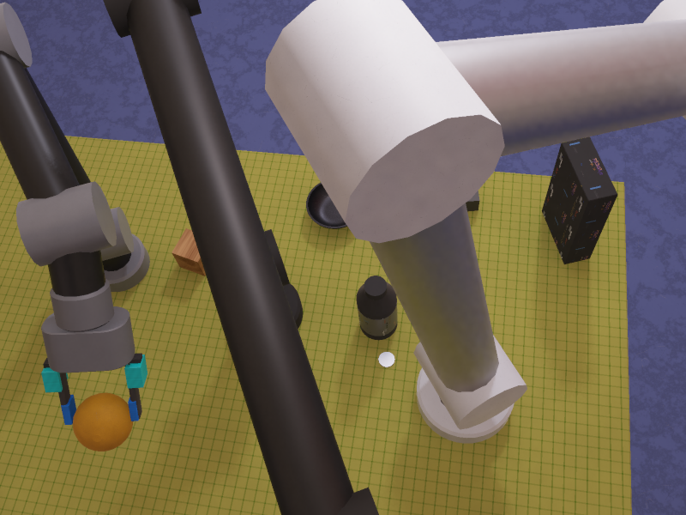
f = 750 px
Q1. Camera-to-point <172, 372> range (inches)? Use a full sentence.
A1. The camera is separated from point <172, 372> by 42.2 in.

Q2. please estimate depth for the coin seen at <386, 359>
Report lengths in inches. Use a full sentence.
A2. From the lens, the coin seen at <386, 359> is about 41.5 in away.

Q3. How far is it from the box seen at <578, 200> over to the coin seen at <386, 359> (inches)? Use a full sentence.
A3. The 3D distance between the box seen at <578, 200> and the coin seen at <386, 359> comes to 13.3 in.

Q4. Give the depth of the bottle seen at <377, 308> relative to the camera. Report lengths in inches. Use a full sentence.
A4. The estimated depth of the bottle seen at <377, 308> from the camera is 39.1 in.

Q5. depth from camera for the box seen at <578, 200>
Report lengths in inches. Use a full sentence.
A5. In this image, the depth of the box seen at <578, 200> is roughly 38.9 in.

Q6. Can you tell how far point <60, 496> is from the camera (inches)? Use a full sentence.
A6. Measured from the camera, point <60, 496> is 39.3 in away.

